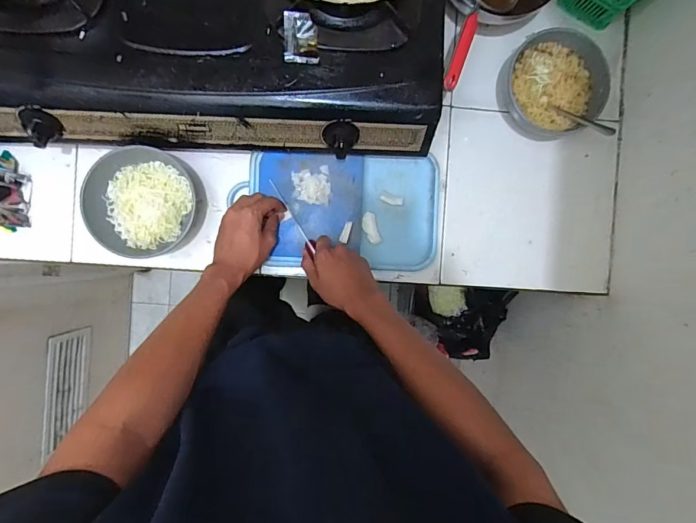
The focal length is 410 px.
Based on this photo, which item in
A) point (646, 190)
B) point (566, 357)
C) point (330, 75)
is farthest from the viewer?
point (566, 357)

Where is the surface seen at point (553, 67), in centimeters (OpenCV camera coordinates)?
(31.7, -29.8, 63.7)

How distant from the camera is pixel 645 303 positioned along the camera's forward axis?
632 millimetres

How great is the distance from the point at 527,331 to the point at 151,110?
0.876m

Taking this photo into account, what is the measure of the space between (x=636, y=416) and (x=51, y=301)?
3.956 feet

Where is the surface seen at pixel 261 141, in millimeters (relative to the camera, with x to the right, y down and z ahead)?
(-127, -176, 609)

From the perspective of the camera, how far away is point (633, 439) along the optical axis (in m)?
0.651

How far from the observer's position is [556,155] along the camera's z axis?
683 millimetres

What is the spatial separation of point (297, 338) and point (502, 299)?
715 millimetres

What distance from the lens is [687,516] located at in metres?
0.552

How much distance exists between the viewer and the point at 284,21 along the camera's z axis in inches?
20.88

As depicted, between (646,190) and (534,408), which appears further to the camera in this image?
(534,408)

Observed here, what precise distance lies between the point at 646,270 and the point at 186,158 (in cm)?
73.4

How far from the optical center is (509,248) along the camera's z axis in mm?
705

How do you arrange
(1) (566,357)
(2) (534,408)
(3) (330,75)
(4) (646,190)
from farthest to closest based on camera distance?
1. (2) (534,408)
2. (1) (566,357)
3. (4) (646,190)
4. (3) (330,75)

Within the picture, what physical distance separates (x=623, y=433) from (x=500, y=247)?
0.355m

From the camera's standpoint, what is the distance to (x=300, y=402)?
38.0 cm

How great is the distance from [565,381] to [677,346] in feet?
0.934

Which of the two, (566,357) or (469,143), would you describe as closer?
(469,143)

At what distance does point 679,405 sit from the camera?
580 mm

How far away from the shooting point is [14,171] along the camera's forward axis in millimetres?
632

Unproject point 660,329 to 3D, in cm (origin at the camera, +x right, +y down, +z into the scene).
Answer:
(45.7, 9.9, 60.5)

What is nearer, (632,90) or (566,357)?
(632,90)
